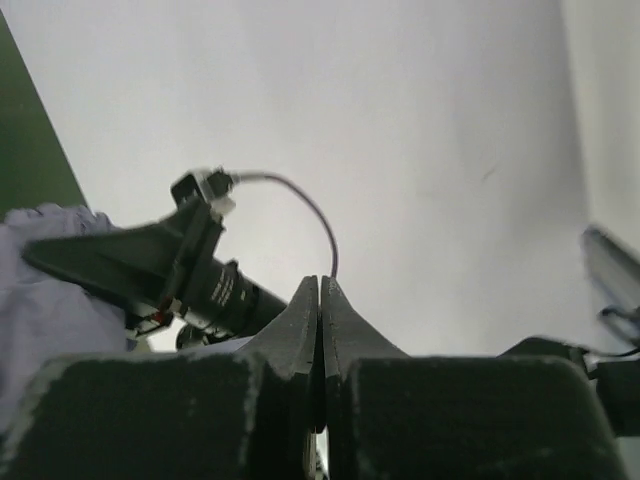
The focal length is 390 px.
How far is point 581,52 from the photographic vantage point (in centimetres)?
46.8

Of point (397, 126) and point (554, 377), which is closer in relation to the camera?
point (554, 377)

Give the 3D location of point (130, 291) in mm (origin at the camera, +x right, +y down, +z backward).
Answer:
(-122, 36, -251)

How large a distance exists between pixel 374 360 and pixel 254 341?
0.06 meters

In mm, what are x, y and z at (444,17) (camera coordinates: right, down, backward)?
(167, -292, -524)

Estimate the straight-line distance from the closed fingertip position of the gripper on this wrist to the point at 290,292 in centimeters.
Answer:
62.0

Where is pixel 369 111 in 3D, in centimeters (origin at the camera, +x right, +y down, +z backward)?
(7.5, -18.9, -59.8)

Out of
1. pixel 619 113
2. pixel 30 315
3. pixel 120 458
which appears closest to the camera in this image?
pixel 120 458

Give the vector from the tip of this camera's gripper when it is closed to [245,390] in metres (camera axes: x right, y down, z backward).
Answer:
(-0.006, -0.002, 0.113)

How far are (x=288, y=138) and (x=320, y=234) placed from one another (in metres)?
0.17

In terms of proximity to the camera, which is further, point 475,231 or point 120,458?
point 475,231

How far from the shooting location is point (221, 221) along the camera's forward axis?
0.31 meters

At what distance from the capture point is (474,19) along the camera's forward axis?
51.3 centimetres

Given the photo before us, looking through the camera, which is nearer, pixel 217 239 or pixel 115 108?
pixel 217 239

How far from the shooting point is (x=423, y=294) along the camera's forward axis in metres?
0.67

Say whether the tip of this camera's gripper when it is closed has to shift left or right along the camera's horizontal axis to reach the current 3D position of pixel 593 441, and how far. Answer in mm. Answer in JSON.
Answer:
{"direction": "right", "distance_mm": 23}

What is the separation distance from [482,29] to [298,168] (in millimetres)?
334

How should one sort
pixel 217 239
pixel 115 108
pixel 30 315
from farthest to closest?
pixel 115 108
pixel 217 239
pixel 30 315

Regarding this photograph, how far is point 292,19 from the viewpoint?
59.2 cm

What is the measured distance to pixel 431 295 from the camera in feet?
2.18

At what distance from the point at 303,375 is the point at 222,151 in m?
0.69

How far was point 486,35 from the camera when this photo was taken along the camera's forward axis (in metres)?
0.51

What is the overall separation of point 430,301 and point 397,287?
0.06 meters

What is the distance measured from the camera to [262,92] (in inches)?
25.46

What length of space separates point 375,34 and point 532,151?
27.6 cm

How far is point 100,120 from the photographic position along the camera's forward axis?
0.78 metres

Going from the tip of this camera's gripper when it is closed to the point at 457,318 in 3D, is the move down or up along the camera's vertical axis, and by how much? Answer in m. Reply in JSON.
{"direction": "down", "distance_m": 0.124}
